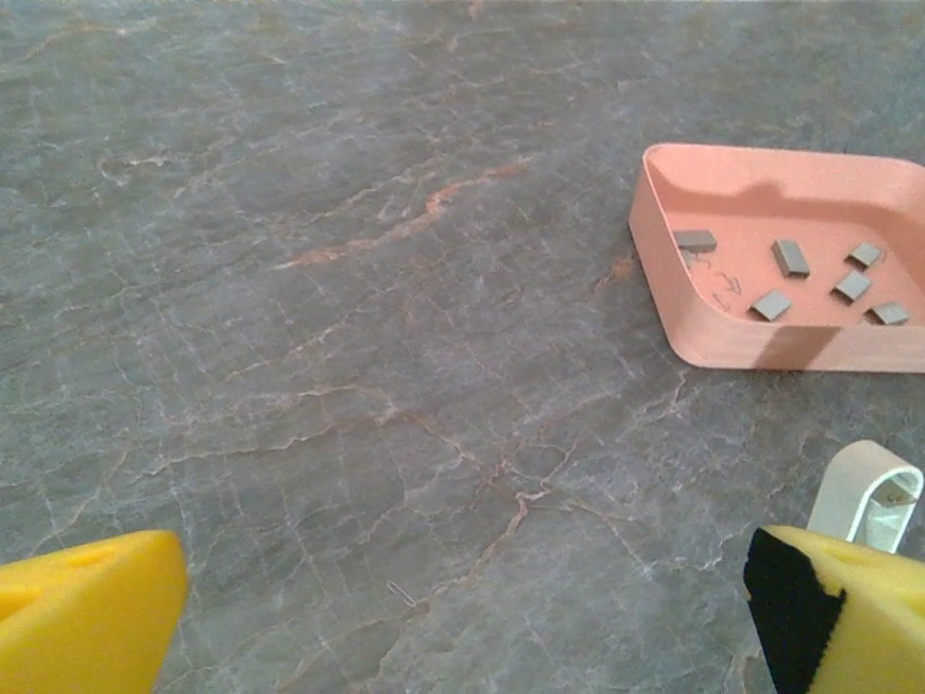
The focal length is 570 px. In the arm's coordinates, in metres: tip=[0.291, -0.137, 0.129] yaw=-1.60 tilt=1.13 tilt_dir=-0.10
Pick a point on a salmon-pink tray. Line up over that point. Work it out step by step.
Salmon-pink tray: at (730, 223)
Going straight down, the gripper lands at: (416, 678)
Gap right in the image ≈ 0.180 m
Gap up in the image ≈ 0.245 m
Image right, in the arm's axes = (cos(yaw), sin(yaw)) = (cos(-1.60), sin(-1.60)) = (-0.029, -1.000)
Image up, in the arm's axes = (-sin(yaw), cos(yaw)) = (1.000, -0.029)
Move = gap right × image right + gap up × image up = 0.180 × (-0.029, -1.000) + 0.245 × (1.000, -0.029) = (0.240, -0.187) m
Goal = tip + move = (0.291, -0.137) + (0.240, -0.187) = (0.531, -0.324) m
Distance to move = √(0.240² + (-0.187)²) = 0.304 m
Lined up already (within 0.02 m)? 0.304 ≥ 0.02, so no
